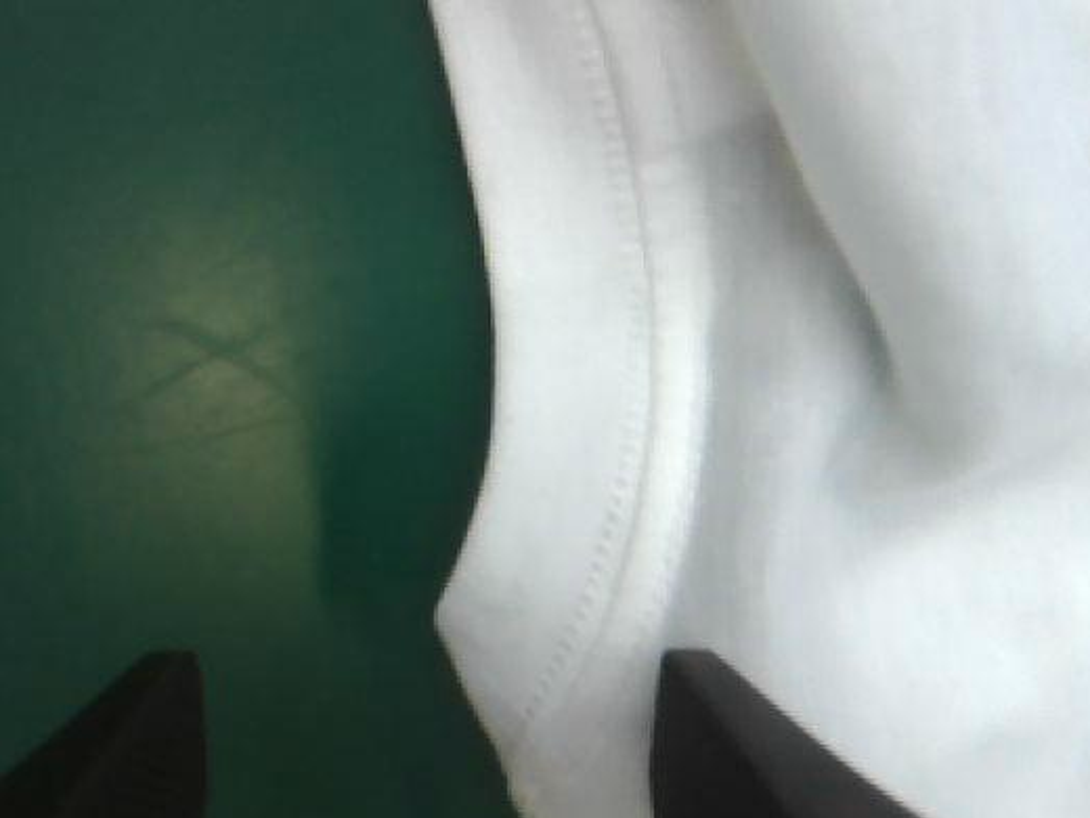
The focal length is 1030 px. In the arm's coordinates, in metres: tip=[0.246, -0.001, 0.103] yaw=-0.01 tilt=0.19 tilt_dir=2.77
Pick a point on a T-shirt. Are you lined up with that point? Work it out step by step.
T-shirt: pixel (795, 231)
Where the gripper would land: (457, 659)
Gap right in the image: about 0.039 m
Gap up in the image: about 0.053 m
Image right, in the arm's axes = (cos(yaw), sin(yaw)) = (cos(-0.01), sin(-0.01)) = (1.000, -0.010)
Image up, in the arm's axes = (-sin(yaw), cos(yaw)) = (0.010, 1.000)
Move = gap right * image right + gap up * image up = 0.039 * (1.000, -0.010) + 0.053 * (0.010, 1.000) = (0.040, 0.053) m
Target = tip + move = (0.246, -0.001) + (0.040, 0.053) = (0.286, 0.052) m
Distance to move = sqrt(0.040^2 + 0.053^2) = 0.066 m
Lined up (within 0.02 m)? 0.066 >= 0.02, so no
